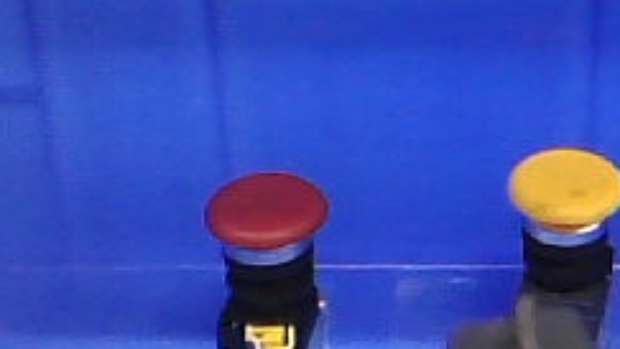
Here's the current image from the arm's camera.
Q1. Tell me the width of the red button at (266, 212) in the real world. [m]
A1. 0.038 meters

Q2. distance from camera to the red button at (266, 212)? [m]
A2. 0.403 meters

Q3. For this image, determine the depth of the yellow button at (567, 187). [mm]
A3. 408 millimeters

